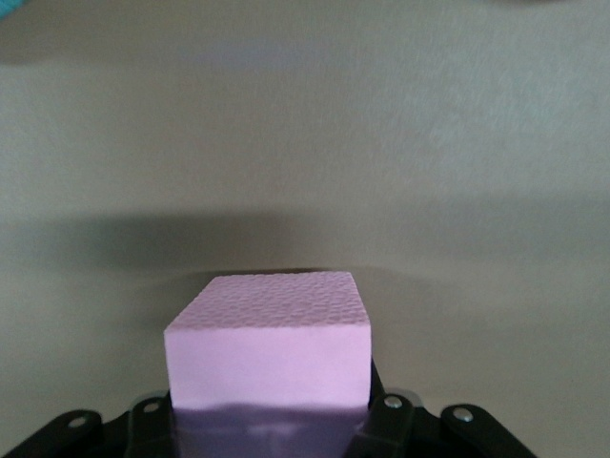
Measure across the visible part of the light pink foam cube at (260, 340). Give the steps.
Physical size ≈ 5.8 cm
Endpoints: (165, 341), (370, 340)
Size in the image = √((370 − 165)² + (341 − 340)²) = 205 px
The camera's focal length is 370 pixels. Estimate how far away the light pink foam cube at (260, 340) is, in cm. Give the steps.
Depth = focal length × physical size ÷ size in the image = 370 × 5.8 ÷ 205 = 10.5 cm
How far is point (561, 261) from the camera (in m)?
0.179
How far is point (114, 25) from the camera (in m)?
0.174
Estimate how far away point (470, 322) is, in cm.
18.7
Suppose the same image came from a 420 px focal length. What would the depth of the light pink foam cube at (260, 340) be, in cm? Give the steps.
Depth = focal length × physical size ÷ size in the image = 420 × 5.8 ÷ 205 = 11.9 cm
